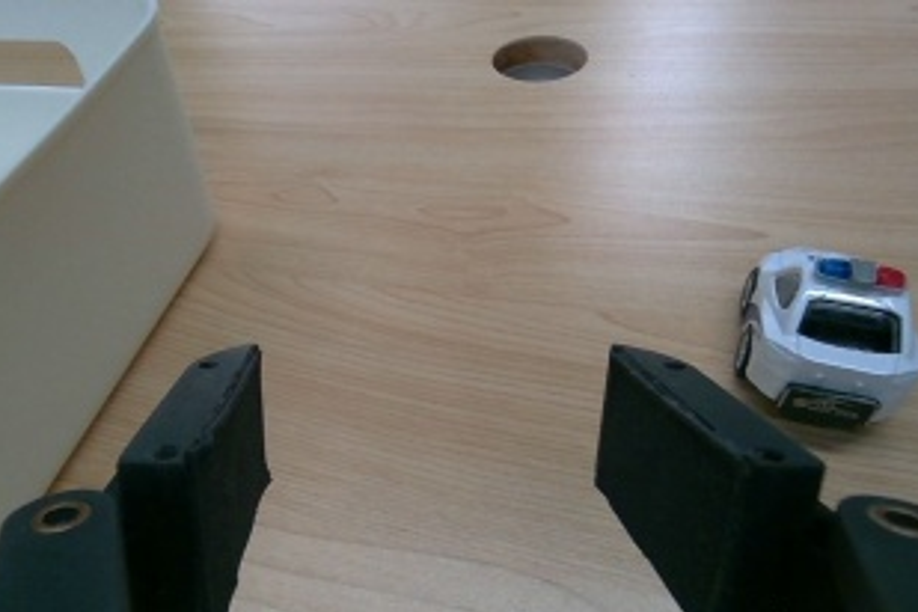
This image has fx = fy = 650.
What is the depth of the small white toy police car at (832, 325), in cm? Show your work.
True size ~ 4.7 cm
Endpoints: (823, 423), (840, 255)
Apparent size = sqrt((840 - 823)**2 + (423 - 255)**2) = 169 px
Depth = focal length * true size / apparent size = 650 * 4.7 / 169 = 18.1 cm
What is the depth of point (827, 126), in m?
0.278
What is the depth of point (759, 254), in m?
0.235
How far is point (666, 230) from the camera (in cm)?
24.9
